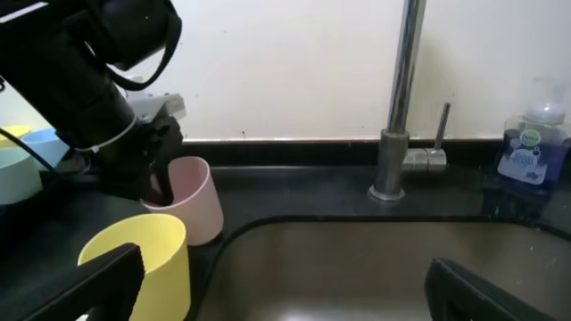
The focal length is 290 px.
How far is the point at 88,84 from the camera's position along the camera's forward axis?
0.203m

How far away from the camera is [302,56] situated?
0.433m

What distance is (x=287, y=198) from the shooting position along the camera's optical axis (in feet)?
1.366

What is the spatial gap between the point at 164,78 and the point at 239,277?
0.330 meters

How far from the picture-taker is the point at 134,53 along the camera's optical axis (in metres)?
0.217

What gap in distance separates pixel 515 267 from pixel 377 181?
172mm

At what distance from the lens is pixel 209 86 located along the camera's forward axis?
0.460 meters

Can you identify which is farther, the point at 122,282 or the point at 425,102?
the point at 425,102

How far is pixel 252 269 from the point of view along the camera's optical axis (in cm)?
30.5

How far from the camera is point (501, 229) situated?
0.356m

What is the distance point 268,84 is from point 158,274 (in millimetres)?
326

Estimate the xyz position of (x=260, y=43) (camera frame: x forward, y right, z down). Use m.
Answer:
(0.427, -0.034, -0.176)

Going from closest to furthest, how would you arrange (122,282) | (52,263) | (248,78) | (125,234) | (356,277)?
(122,282) < (125,234) < (356,277) < (52,263) < (248,78)

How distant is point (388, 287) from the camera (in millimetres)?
285

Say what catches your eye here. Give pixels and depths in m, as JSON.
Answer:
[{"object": "blue soap bottle", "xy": [526, 152], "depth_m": 0.418}, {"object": "pink cup", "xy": [197, 200], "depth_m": 0.293}]

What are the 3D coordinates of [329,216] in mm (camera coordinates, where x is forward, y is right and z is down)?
(374, 58, 68)

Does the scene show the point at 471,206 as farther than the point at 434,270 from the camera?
Yes

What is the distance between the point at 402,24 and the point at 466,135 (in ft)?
0.842
